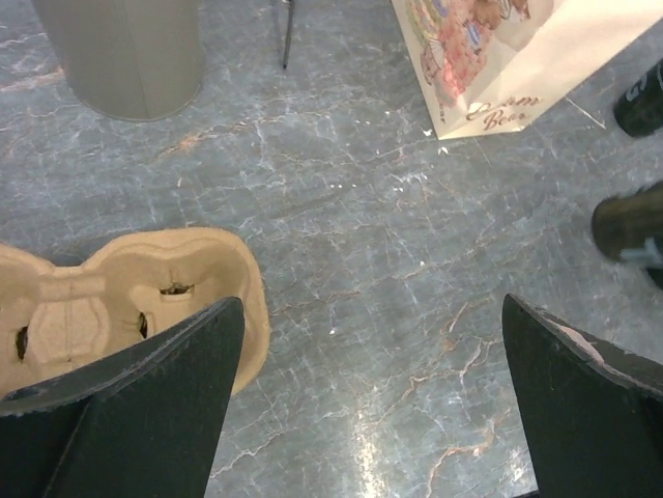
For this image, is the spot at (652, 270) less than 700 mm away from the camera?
Yep
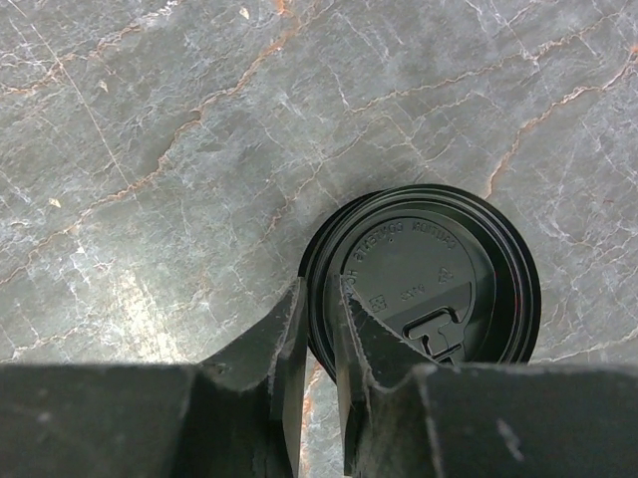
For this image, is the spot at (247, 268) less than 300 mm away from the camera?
Yep
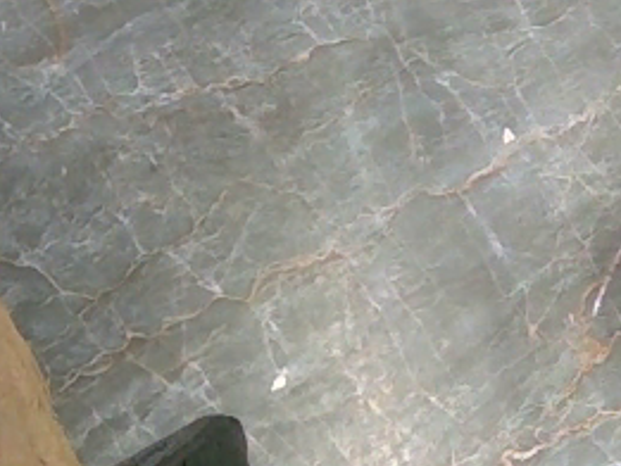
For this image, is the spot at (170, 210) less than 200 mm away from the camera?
Nope
